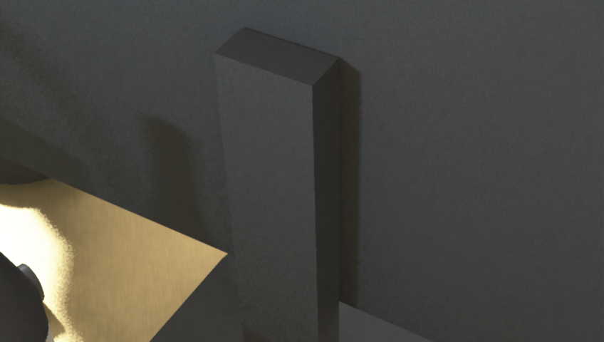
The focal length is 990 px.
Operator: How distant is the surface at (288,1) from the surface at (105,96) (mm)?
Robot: 169
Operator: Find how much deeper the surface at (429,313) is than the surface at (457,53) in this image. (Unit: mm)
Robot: 119
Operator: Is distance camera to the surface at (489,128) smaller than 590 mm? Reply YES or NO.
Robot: YES.
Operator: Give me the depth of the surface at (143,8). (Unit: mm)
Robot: 526
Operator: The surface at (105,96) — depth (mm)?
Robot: 591
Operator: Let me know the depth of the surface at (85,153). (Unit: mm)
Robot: 640
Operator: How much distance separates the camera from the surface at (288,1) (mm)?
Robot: 468
